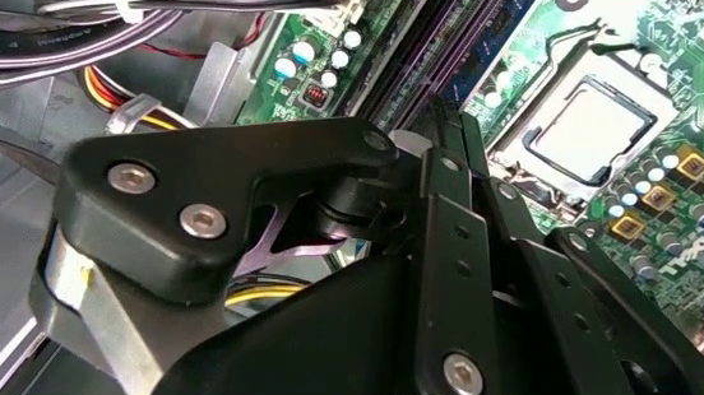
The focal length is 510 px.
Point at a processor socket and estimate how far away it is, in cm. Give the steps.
Position in the image: (600, 111)
Endpoints: (535, 177), (637, 68)
Apparent size = sqrt((637 - 535)**2 + (177 - 68)**2) = 149 px
True size ~ 5.6 cm
Distance from the camera = focal length * true size / apparent size = 510 * 5.6 / 149 = 19.2 cm
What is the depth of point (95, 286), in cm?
7.2
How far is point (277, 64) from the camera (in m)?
0.18
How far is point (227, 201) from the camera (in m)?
0.08
